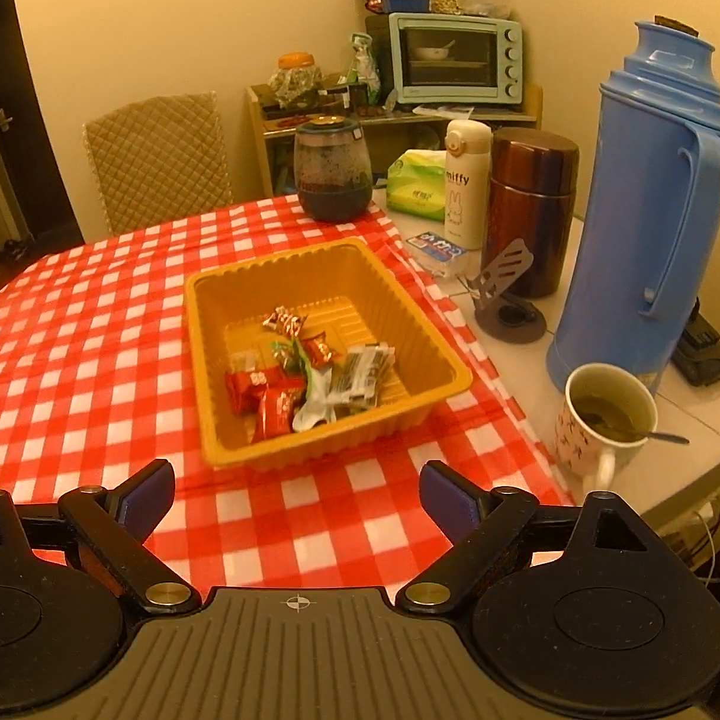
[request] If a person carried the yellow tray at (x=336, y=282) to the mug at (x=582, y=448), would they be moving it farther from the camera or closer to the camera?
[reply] closer
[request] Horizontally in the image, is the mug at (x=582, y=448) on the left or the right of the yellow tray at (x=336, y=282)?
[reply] right
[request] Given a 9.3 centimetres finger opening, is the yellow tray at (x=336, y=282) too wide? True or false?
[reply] true
